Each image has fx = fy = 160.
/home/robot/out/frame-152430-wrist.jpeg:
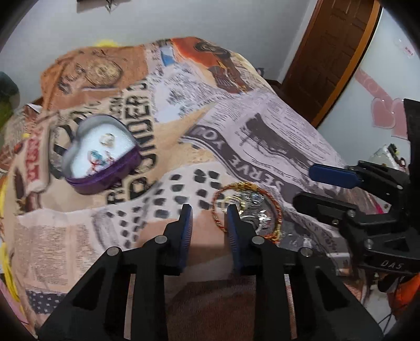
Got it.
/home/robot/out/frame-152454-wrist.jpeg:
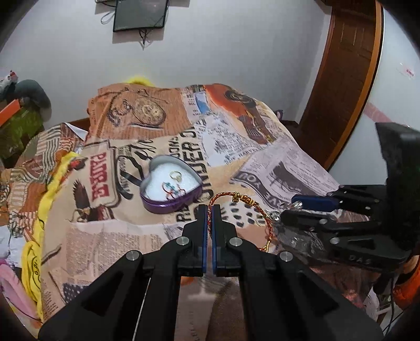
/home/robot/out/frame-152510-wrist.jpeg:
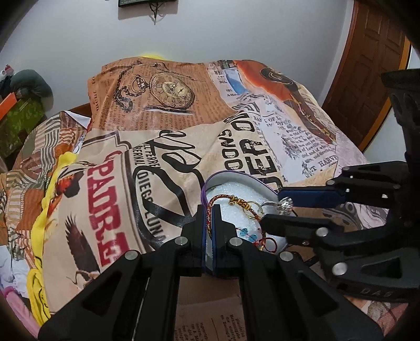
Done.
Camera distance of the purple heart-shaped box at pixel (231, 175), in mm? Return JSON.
{"result_mm": 163}
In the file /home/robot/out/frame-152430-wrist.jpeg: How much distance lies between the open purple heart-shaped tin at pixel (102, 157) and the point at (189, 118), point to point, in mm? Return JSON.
{"result_mm": 127}
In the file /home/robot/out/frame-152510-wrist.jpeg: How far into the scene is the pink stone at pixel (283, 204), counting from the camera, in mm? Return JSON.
{"result_mm": 125}
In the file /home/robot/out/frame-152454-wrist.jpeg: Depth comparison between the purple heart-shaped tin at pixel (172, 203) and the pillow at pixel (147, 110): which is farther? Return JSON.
{"result": "pillow"}
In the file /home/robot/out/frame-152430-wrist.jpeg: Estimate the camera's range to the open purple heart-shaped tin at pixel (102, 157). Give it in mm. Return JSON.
{"result_mm": 155}
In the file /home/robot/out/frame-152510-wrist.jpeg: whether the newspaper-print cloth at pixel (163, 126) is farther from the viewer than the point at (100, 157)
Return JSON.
{"result": true}
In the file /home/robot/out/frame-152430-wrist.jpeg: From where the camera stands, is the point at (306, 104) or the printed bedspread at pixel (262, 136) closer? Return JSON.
{"result": "printed bedspread at pixel (262, 136)"}
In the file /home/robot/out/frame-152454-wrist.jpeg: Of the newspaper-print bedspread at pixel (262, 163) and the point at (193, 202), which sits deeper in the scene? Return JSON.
{"result": "newspaper-print bedspread at pixel (262, 163)"}
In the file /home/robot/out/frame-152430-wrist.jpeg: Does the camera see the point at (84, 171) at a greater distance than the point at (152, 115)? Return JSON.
{"result": false}
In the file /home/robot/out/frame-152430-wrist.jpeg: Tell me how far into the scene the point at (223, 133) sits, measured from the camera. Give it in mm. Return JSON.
{"result_mm": 186}
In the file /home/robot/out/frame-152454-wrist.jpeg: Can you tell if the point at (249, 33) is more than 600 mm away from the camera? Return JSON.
{"result": true}
